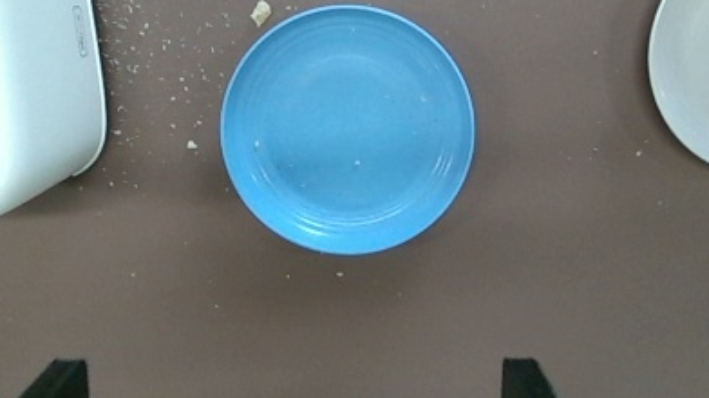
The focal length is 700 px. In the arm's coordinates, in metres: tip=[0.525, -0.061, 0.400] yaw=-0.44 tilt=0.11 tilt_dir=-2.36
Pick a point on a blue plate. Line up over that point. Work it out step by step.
Blue plate: at (348, 131)
Going straight down, the gripper lands at: (348, 91)
Offset right in the picture ≈ -0.001 m
Offset up in the picture ≈ -0.031 m
Picture right, in the arm's axes = (cos(yaw), sin(yaw)) = (cos(-0.44), sin(-0.44)) = (0.905, -0.426)
Picture up, in the arm's axes = (-sin(yaw), cos(yaw)) = (0.426, 0.905)
Move = offset right × picture right + offset up × picture up = -0.001 × (0.905, -0.426) + (-0.031) × (0.426, 0.905) = (-0.014, -0.028) m
Goal = tip + move = (0.525, -0.061) + (-0.014, -0.028) = (0.511, -0.089) m
Length of the move = √((-0.014)² + (-0.028)²) = 0.031 m
Already lined up (within 0.02 m)? 0.031 ≥ 0.02, so no
